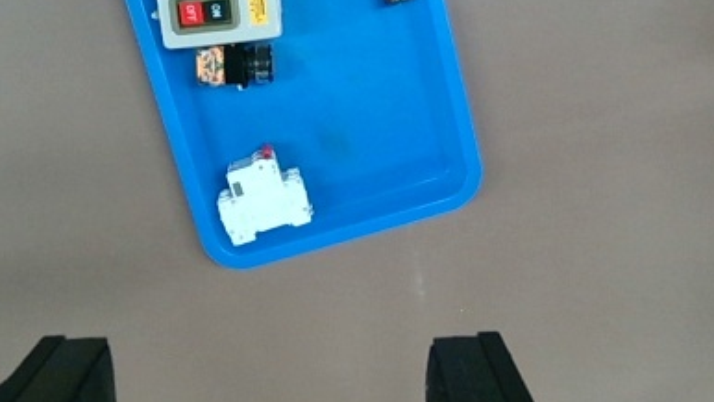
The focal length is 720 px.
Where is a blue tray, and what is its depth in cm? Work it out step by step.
Location: (367, 112)
Opposite edges: (156, 97), (447, 17)
Apparent span = sqrt((447 - 156)**2 + (97 - 17)**2) = 302 px
True span ~ 26.3 cm
Distance = focal length * true span / apparent span = 720 * 26.3 / 302 = 62.7 cm
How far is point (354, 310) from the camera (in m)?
0.707
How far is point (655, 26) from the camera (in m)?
0.677
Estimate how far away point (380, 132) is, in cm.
67.4
